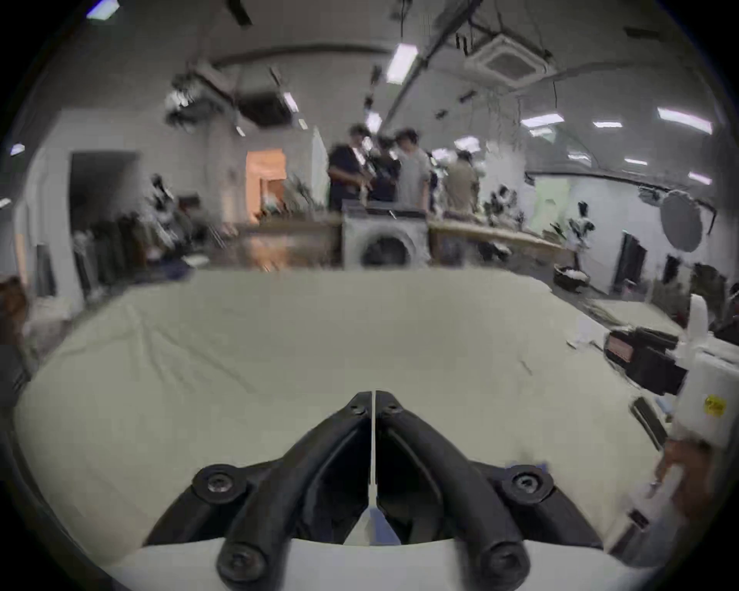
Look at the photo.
I need to know if the surface at column 417, row 368 is closer than 73 centimetres to the camera. True or false?
Answer:
true
Of the surface at column 470, row 127 and the surface at column 214, row 404, which sits deeper in the scene?
Answer:
the surface at column 470, row 127
Less than 90 centimetres between the lens and the surface at column 320, row 386? True or false?
Answer:
true
depth of the surface at column 218, row 428
Roughly is fine. Write numbers in words.
Answer:
twenty-four centimetres
Camera-to-surface at column 292, row 171 range? Roughly is fine. Write numbers in words.
Answer:
five hundred twenty-four centimetres
